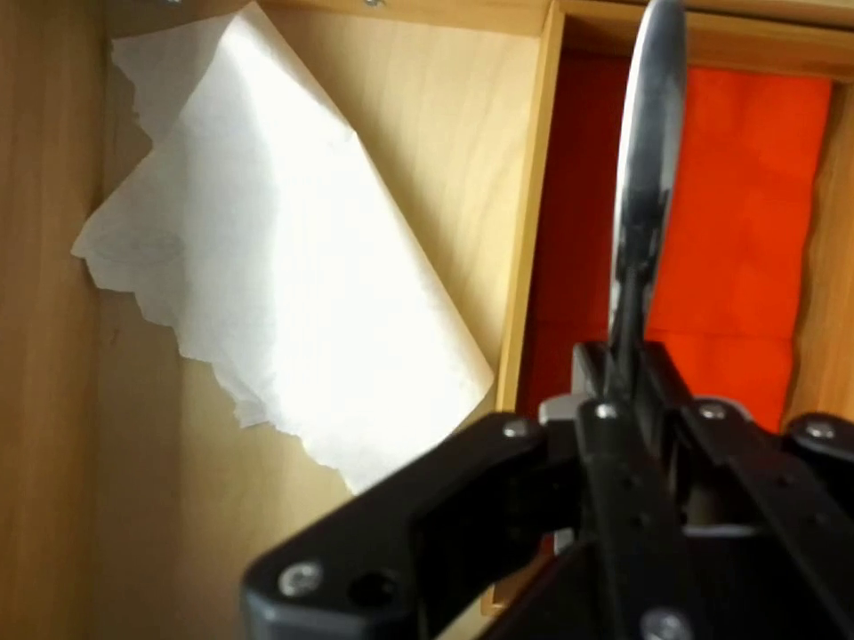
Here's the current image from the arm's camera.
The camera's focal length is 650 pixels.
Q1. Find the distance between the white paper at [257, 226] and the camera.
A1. 0.314 m.

